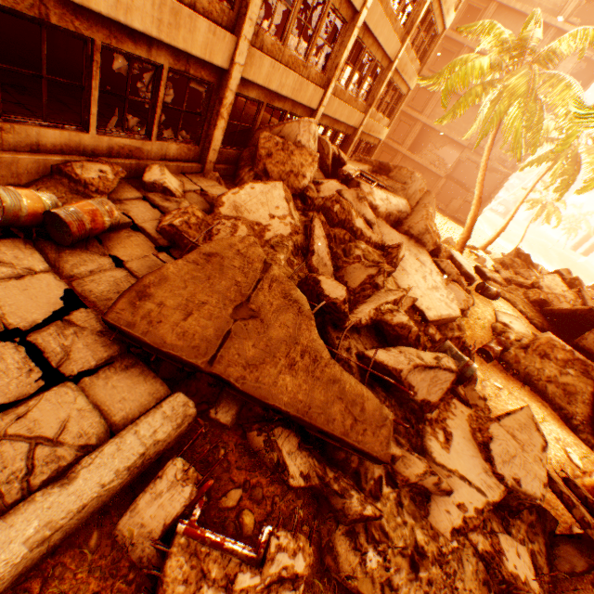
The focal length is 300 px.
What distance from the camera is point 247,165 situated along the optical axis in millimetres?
9188

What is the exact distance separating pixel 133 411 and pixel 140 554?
4.13 feet

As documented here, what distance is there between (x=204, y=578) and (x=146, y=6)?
803 cm

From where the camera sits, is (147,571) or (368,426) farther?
(368,426)

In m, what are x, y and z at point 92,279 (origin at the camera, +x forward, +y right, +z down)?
(4.50, -3.10, -0.26)

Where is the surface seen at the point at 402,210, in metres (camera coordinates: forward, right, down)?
(11.02, 3.91, -3.22)

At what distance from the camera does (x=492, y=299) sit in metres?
12.5

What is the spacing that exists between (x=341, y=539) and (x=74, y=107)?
10.8m

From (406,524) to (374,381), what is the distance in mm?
1995

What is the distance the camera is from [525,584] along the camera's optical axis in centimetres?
421

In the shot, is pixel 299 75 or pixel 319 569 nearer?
pixel 319 569

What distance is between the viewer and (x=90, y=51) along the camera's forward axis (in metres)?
5.11

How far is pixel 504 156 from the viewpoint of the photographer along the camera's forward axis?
2705cm

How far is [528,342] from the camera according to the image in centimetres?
1005

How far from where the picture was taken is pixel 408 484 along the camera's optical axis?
4410mm

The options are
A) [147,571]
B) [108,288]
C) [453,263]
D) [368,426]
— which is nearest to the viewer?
[147,571]

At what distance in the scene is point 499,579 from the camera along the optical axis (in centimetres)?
418

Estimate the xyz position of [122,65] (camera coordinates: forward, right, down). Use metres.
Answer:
(12.21, -7.15, -9.52)

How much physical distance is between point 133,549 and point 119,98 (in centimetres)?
1210

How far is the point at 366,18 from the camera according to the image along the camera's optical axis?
10.2 meters

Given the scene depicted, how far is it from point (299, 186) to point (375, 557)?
8.08 meters

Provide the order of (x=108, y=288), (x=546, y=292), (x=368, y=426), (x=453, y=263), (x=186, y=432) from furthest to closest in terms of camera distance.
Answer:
(x=546, y=292), (x=453, y=263), (x=108, y=288), (x=368, y=426), (x=186, y=432)

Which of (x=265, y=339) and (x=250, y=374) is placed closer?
(x=250, y=374)
